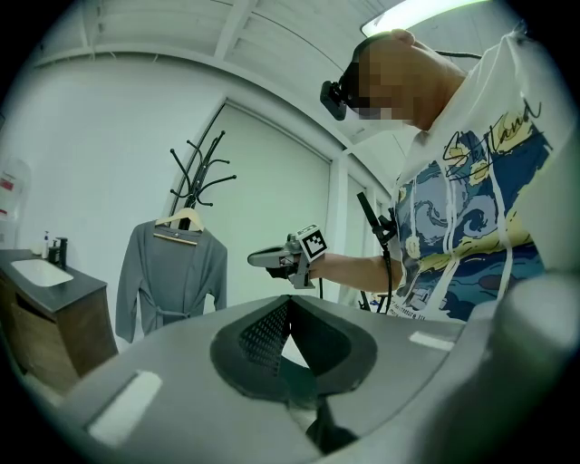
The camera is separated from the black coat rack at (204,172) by 61.3 cm.
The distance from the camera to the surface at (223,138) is 100.8 cm.
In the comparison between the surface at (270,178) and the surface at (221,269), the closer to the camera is the surface at (221,269).
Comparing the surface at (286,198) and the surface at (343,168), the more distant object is the surface at (343,168).
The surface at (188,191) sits 56.4 cm from the camera.
